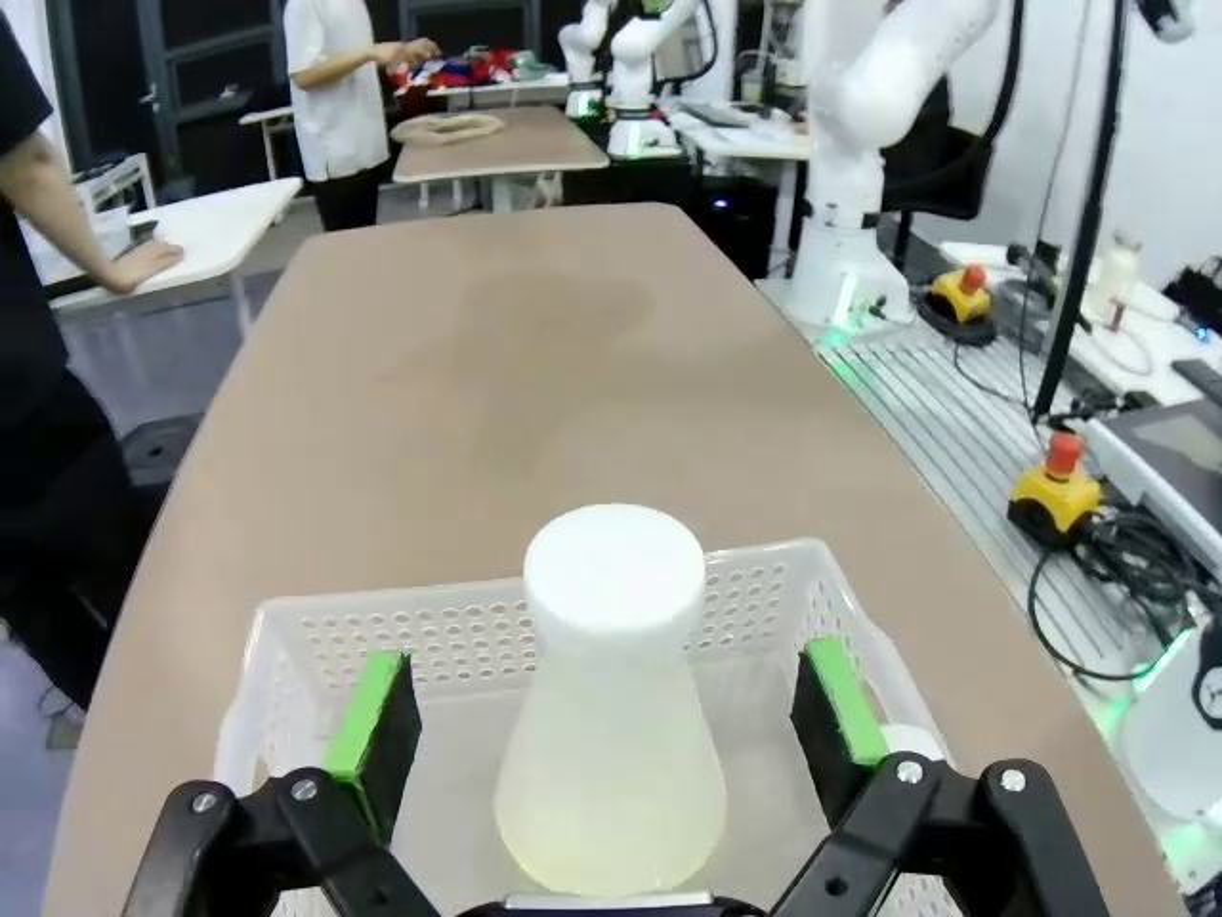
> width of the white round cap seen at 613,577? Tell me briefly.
To grasp the white round cap seen at 613,577, the gripper must open about 4.6 centimetres.
